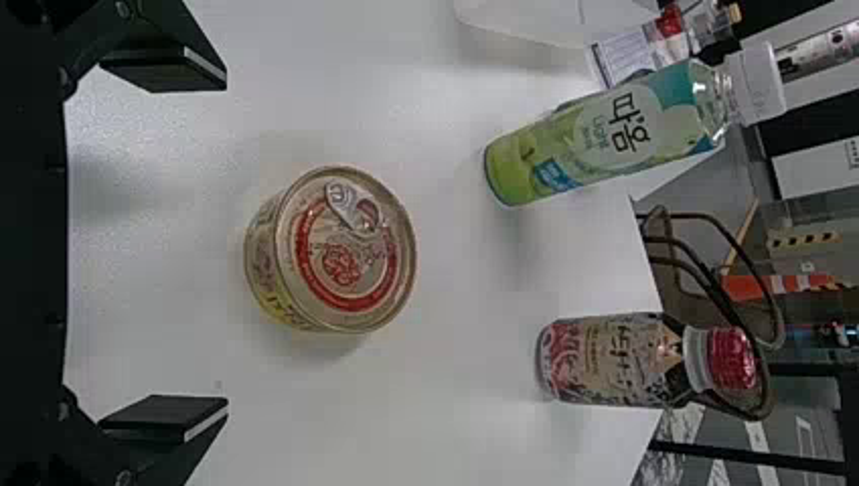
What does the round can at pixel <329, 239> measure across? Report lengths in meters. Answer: 0.080 meters
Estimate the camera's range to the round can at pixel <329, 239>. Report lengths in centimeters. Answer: Estimated at 19.3 centimeters.
